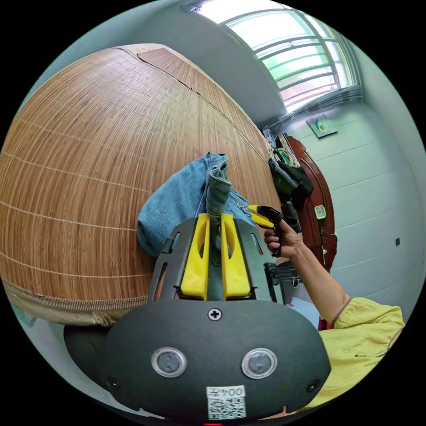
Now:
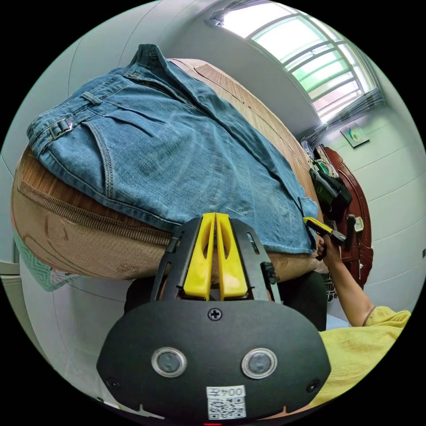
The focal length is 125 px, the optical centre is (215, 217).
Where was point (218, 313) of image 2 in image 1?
on the gripper
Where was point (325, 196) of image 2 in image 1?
[284, 187]
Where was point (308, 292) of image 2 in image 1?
hidden
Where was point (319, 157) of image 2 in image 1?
[281, 146]
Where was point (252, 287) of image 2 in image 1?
on the gripper
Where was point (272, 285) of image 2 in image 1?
on the gripper
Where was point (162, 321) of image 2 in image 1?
on the gripper
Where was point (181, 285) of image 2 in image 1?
on the gripper
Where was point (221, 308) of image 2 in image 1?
on the gripper
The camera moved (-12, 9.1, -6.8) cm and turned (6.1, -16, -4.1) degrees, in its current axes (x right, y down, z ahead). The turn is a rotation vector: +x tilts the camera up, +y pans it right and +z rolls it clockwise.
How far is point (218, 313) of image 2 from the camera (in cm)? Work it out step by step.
Same point in image 1: it moves with the camera, so can't triangulate
Estimated depth ~ 4.8 cm
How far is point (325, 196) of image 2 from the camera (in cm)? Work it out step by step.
Same point in image 1: (284, 187)
Lens distortion: too large to triangulate
Estimated depth ~ 89.3 cm
